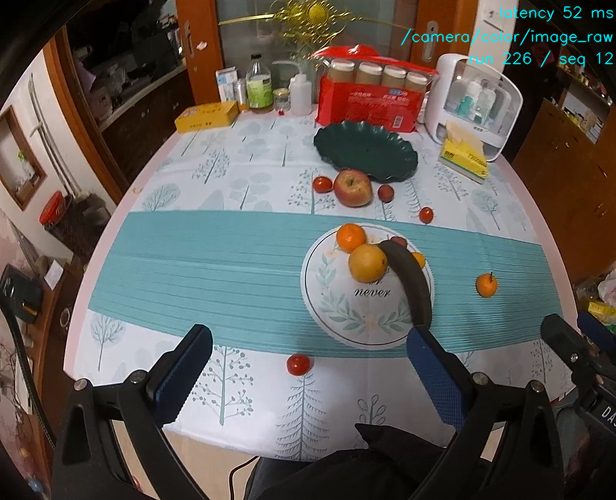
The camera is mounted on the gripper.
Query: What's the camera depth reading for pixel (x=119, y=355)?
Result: Approximately 26 cm.
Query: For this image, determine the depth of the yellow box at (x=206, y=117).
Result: I'd estimate 55 cm.
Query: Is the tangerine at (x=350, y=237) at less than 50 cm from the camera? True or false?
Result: true
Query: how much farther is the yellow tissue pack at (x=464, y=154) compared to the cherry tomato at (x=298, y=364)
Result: Estimated 20 cm.
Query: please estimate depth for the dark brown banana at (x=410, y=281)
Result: It's about 30 cm away.
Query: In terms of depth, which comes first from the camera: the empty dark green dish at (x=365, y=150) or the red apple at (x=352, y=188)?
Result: The red apple, I think.
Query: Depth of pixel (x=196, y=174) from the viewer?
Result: 47 cm.
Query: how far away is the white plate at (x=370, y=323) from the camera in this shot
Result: About 31 cm from the camera.
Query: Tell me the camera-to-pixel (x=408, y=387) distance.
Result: Depth: 26 cm.
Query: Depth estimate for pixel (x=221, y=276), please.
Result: 34 cm or so.
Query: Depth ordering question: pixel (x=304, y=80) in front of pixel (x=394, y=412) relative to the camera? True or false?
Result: false
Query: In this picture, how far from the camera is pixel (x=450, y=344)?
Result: 28 cm or so.
